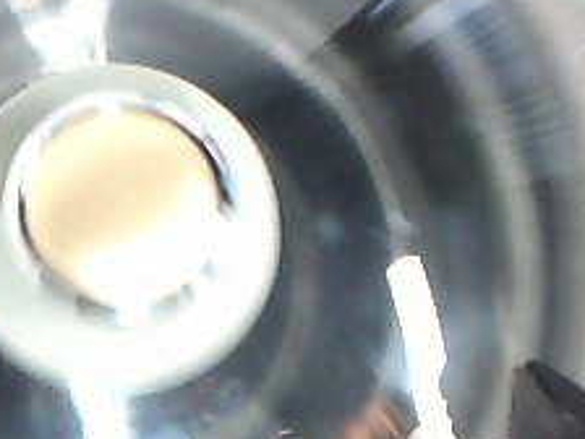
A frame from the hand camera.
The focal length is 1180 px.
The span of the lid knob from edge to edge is 0.036m.
